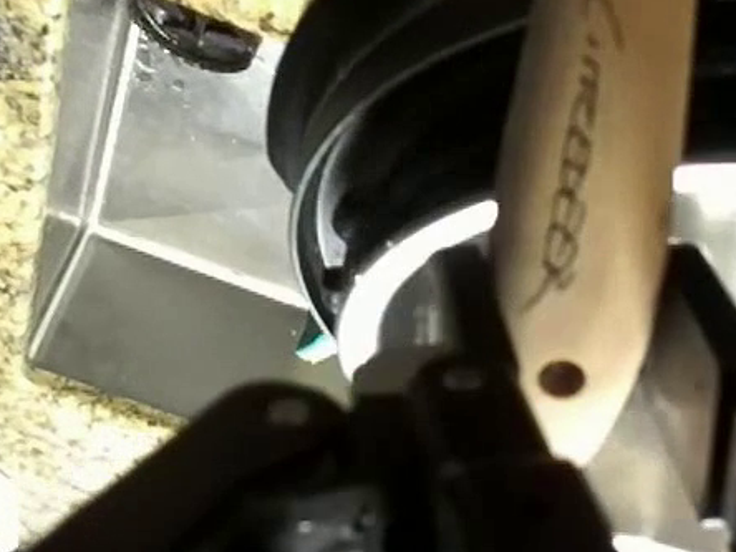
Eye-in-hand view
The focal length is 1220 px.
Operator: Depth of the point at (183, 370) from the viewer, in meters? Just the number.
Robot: 1.021
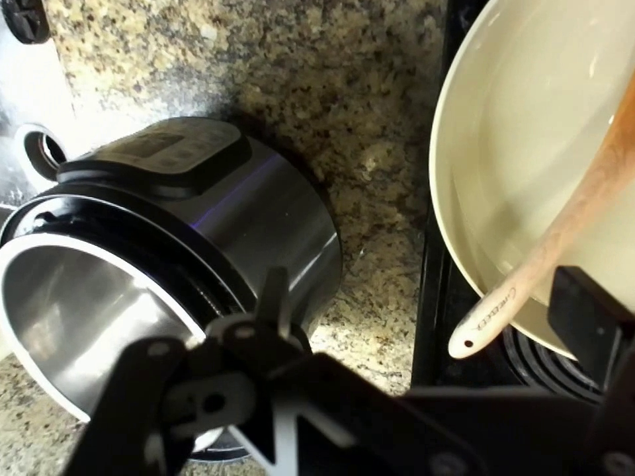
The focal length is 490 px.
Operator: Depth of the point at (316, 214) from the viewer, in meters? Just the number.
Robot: 0.412
